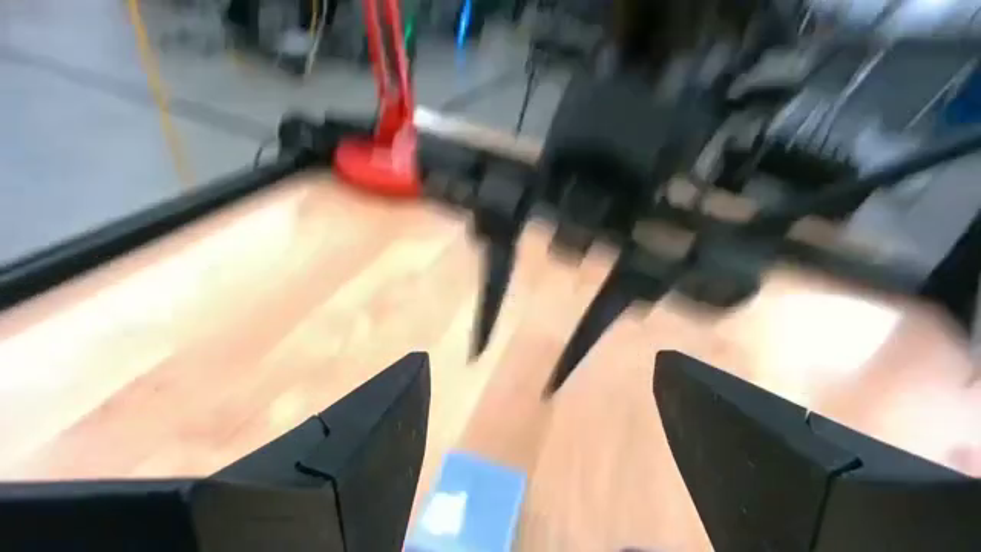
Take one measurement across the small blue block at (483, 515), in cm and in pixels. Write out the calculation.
True span ≈ 4.3 cm
Edges: (427, 499), (515, 525)
Span in pixels = sqrt((515 - 427)^2 + (525 - 499)^2) = 92 px
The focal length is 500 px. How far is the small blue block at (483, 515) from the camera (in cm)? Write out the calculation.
Distance = focal length * true span / span in pixels = 500 * 4.3 / 92 = 23.4 cm
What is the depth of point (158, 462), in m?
0.251
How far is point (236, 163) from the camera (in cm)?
246.2
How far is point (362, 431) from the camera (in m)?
0.069
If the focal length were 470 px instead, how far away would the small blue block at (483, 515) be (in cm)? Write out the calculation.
Distance = focal length * true span / span in pixels = 470 * 4.3 / 92 = 22.0 cm
